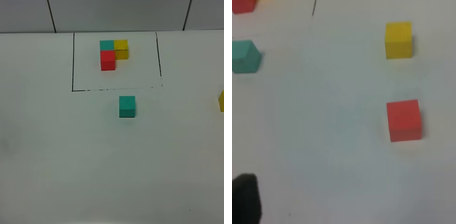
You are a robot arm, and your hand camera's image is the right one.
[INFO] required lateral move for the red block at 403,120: Right
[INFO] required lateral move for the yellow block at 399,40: Right
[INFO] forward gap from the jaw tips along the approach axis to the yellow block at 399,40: 32.9 cm
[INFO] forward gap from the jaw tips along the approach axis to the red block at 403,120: 22.0 cm
